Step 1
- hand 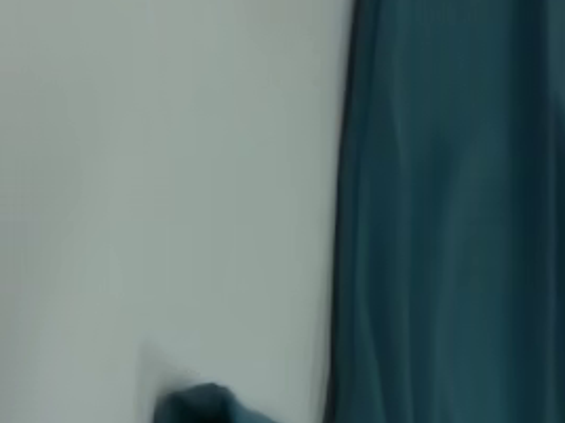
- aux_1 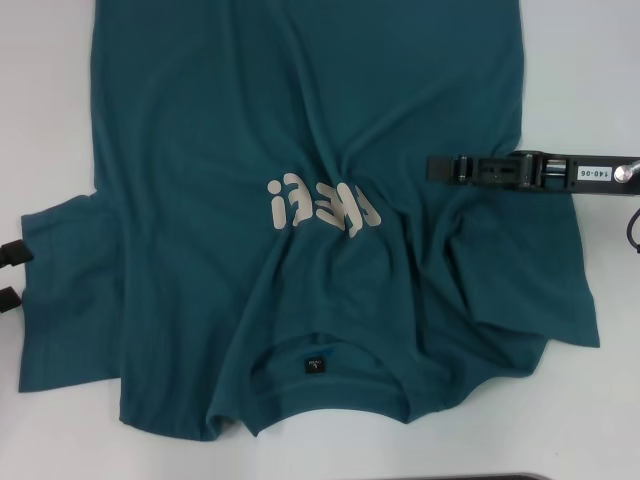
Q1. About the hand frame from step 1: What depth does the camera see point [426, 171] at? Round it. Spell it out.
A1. thirty-nine centimetres

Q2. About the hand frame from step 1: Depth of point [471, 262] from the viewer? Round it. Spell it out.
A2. forty-two centimetres

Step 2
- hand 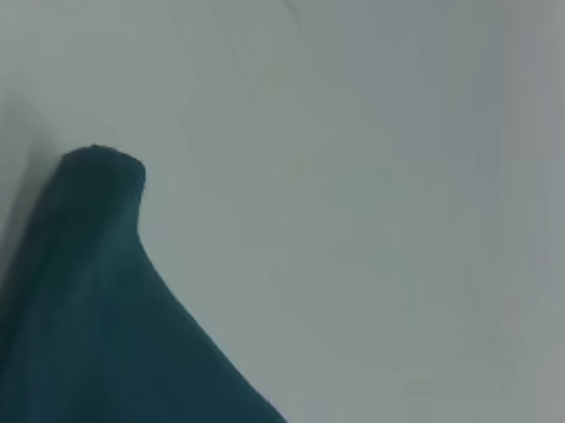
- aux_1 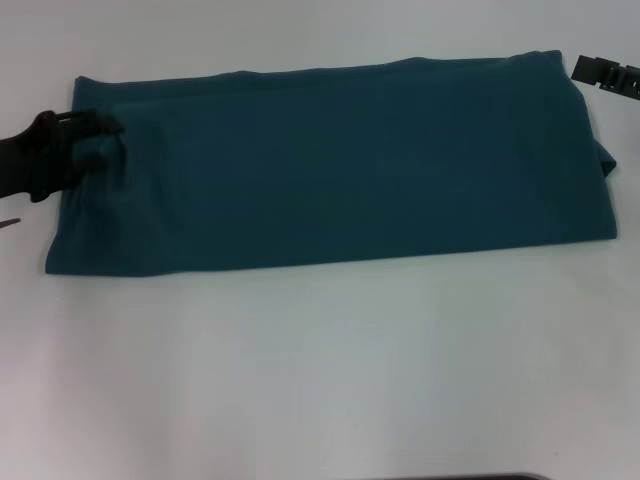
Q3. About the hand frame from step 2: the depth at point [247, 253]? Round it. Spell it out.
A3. thirty-three centimetres

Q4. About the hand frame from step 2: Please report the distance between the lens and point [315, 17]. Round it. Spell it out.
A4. forty-two centimetres

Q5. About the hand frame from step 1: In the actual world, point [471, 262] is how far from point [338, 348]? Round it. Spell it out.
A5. twelve centimetres

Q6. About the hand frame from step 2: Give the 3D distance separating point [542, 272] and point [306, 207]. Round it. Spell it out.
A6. twenty-six centimetres

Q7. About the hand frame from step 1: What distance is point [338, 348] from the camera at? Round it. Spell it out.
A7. thirty-one centimetres

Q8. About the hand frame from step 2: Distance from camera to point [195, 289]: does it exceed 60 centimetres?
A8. nope

